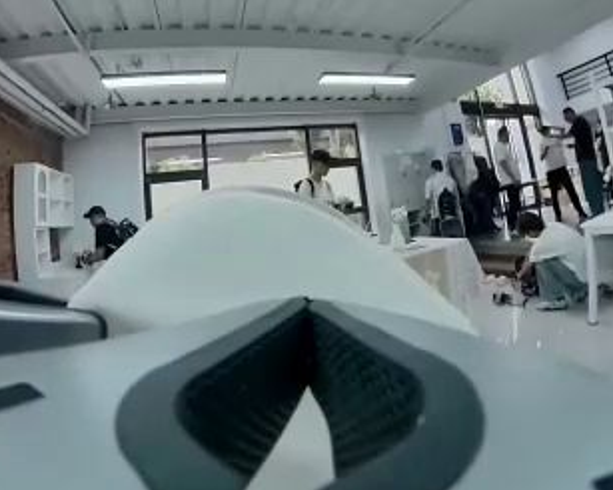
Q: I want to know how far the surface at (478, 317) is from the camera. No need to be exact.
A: About 2.47 m.
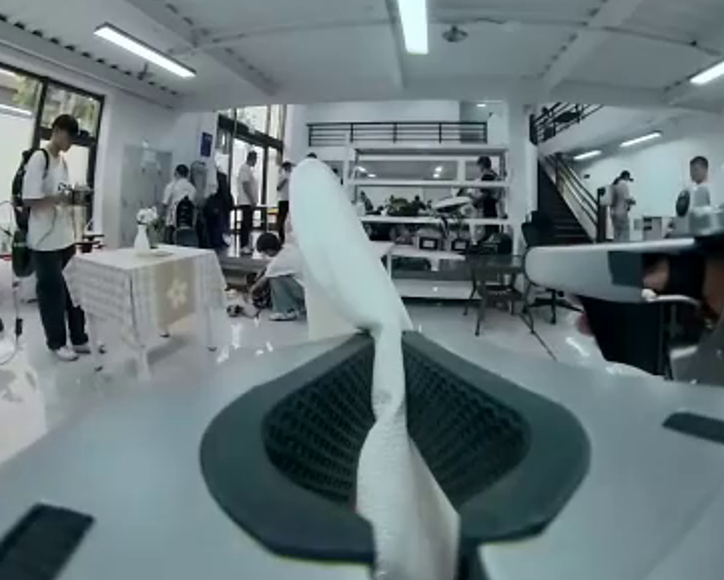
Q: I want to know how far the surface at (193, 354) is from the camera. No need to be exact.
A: About 2.20 m.
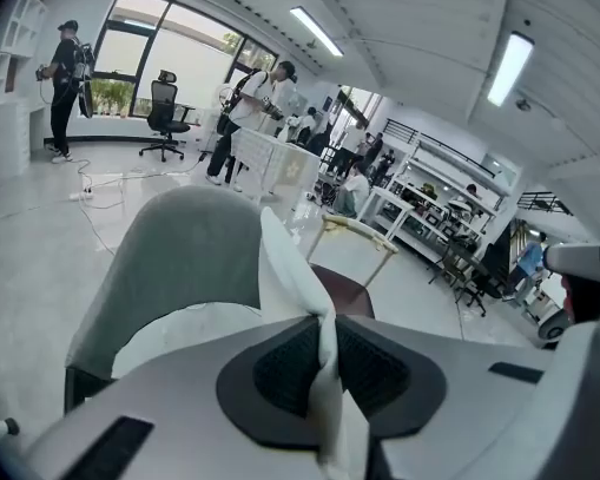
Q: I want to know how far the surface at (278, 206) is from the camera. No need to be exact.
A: About 2.28 m.
